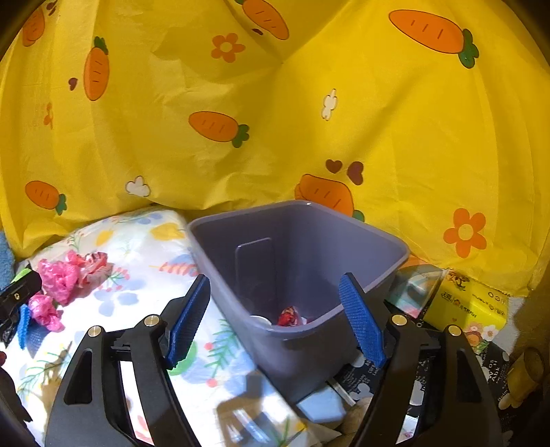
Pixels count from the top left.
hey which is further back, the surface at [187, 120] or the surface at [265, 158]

The surface at [265, 158]

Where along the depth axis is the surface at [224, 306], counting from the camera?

About 21.4 cm

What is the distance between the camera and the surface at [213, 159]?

About 54.0 cm

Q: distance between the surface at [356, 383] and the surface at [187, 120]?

About 73.2 cm

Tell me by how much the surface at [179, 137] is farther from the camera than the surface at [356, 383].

About 14.9 cm

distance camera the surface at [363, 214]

About 42.6 cm

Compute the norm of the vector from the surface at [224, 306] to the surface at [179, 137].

About 45.0 cm

